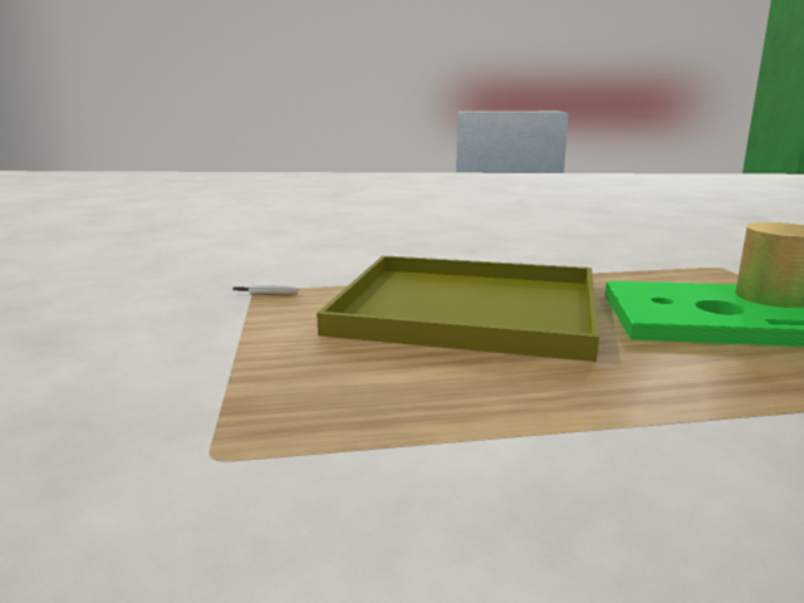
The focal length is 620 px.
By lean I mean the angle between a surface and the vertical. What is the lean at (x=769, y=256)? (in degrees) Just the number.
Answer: 0
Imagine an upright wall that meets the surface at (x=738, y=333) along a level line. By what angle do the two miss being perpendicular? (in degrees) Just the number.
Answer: 88
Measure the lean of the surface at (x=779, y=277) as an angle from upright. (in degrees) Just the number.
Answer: 0
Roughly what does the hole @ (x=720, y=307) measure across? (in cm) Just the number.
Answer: 3.0
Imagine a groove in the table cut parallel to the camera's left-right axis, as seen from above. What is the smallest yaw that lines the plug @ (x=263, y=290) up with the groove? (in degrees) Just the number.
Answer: 8
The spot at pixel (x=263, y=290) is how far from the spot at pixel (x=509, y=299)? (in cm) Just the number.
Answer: 18.3
